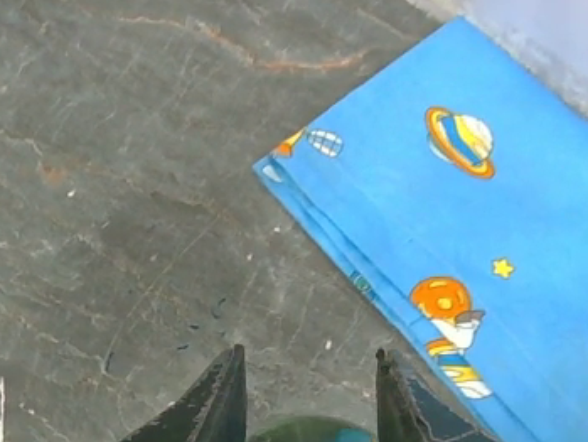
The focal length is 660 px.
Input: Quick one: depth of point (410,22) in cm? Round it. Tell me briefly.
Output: 48 centimeters, roughly.
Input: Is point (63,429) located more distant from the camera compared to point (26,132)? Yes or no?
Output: No
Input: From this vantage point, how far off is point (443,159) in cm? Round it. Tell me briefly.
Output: Roughly 41 centimeters from the viewpoint.
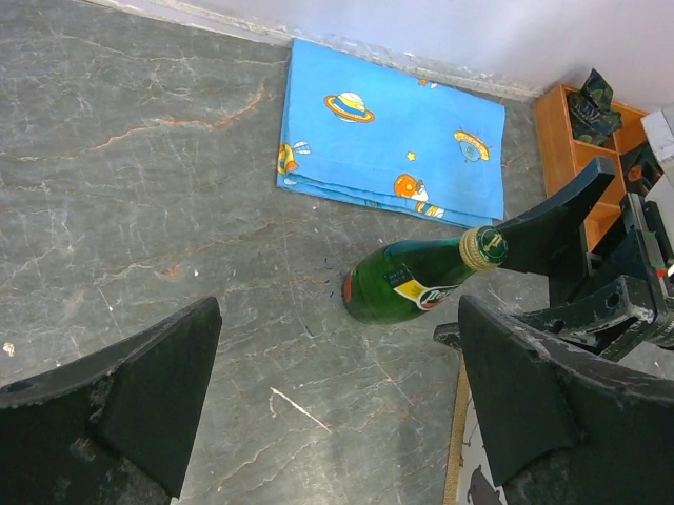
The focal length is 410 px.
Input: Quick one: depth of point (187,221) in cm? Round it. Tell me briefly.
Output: 38 centimeters, roughly.
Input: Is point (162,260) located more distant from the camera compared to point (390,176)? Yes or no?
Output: No
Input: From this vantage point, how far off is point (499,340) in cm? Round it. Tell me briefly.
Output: Roughly 11 centimeters from the viewpoint.
